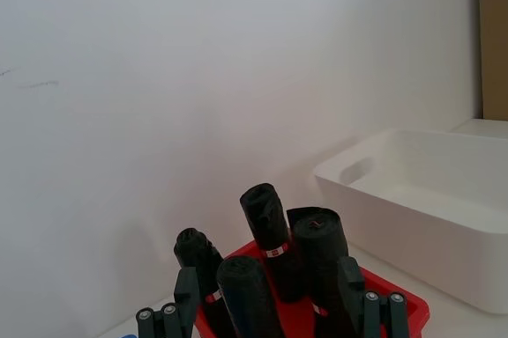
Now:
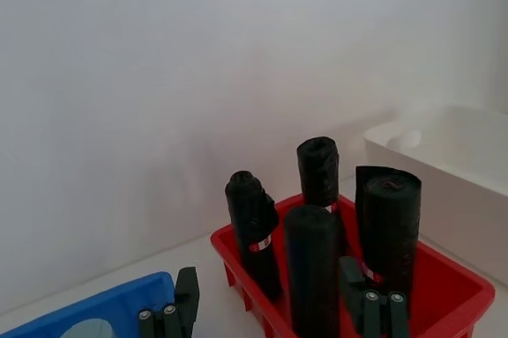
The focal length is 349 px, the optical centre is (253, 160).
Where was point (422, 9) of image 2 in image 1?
[353, 46]
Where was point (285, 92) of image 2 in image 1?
[235, 143]
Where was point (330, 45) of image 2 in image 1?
[270, 93]
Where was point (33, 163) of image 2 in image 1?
[0, 248]
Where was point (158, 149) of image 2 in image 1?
[120, 215]
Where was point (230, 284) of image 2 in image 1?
[202, 336]
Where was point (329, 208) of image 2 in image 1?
[280, 249]
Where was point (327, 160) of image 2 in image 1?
[266, 206]
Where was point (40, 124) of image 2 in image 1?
[3, 211]
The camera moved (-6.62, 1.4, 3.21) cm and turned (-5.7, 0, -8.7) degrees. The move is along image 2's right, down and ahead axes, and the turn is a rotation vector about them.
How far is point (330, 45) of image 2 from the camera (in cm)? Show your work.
Same point in image 1: (270, 93)
Lens distortion: small
Corrected for the turn = (270, 93) rotated by (5.7, 0, 8.7) degrees = (283, 60)
Shift in x = 283 - 330 = -47 px
Pixels from centre = 283 - 253 = 30 px
Depth = (focal length * move right - pixels from centre * move ahead) / shift = (349 * (-6.62) - 30 * 3.21) / (-47) = (-2310.38 - 96.3) / (-47) = -2406.68 / (-47) = 51.2 cm
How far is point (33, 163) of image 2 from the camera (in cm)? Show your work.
Same point in image 1: (0, 248)
Lens distortion: small
Corrected for the turn = (0, 248) rotated by (5.7, 0, 8.7) degrees = (-4, 174)
Shift in x = -4 - 33 = -37 px
Pixels from centre = -4 - 253 = -257 px
Depth = (focal length * move right - pixels from centre * move ahead) / shift = (349 * (-6.62) - (-257) * 3.21) / (-37) = (-2310.38 - (-824.97)) / (-37) = -1485.41 / (-37) = 40.1 cm
